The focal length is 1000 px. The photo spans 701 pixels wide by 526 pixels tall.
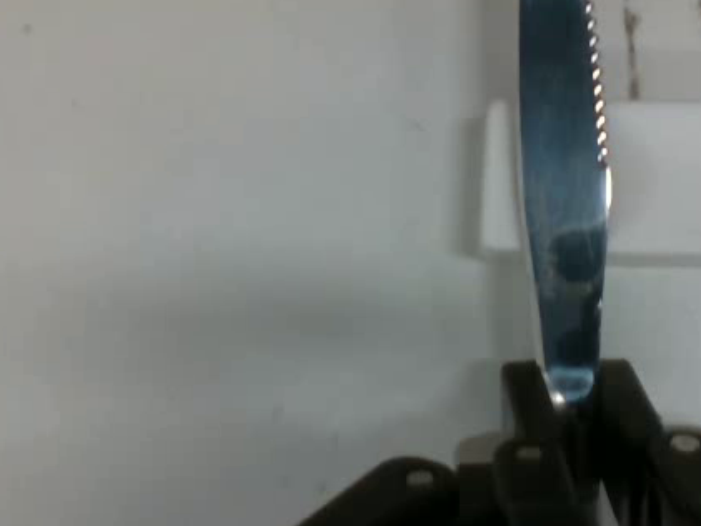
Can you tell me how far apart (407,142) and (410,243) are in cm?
2.3

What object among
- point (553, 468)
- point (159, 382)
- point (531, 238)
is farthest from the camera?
point (159, 382)

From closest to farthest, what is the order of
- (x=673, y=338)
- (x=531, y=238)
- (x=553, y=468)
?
(x=553, y=468), (x=531, y=238), (x=673, y=338)

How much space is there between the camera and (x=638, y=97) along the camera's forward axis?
219mm

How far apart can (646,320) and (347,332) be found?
0.07 m

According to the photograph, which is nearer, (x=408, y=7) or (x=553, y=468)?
(x=553, y=468)

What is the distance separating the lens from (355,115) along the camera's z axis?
233 mm

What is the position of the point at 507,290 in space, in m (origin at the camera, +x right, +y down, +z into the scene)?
(0.035, 0.006, 0.222)

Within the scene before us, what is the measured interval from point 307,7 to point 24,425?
0.392 feet

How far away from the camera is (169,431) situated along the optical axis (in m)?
0.24

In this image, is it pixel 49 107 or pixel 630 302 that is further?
pixel 49 107

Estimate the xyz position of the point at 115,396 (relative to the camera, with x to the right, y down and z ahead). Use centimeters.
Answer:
(-5.5, 3.2, 24.1)

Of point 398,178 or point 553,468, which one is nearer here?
point 553,468

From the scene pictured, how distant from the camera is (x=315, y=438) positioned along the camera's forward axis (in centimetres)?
22.9

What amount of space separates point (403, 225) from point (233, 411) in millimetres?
58

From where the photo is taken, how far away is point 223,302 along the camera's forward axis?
237mm

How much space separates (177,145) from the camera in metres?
0.24

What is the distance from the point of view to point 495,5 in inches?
8.98

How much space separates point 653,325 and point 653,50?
6.0 centimetres

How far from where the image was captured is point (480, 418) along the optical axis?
22.1 cm

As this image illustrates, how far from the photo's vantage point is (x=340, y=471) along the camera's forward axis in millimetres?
227

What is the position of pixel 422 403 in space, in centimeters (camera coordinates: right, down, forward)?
(1.6, 3.2, 22.5)

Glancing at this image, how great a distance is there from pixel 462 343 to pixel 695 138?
6.7 cm
